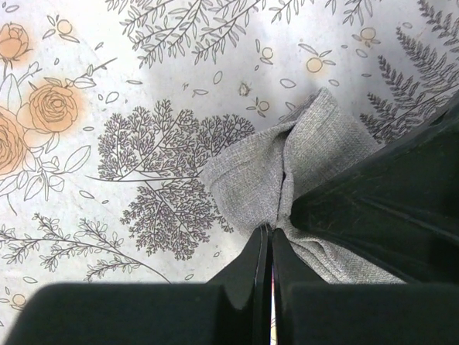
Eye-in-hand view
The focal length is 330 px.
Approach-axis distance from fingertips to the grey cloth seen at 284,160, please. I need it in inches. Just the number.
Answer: 1.4
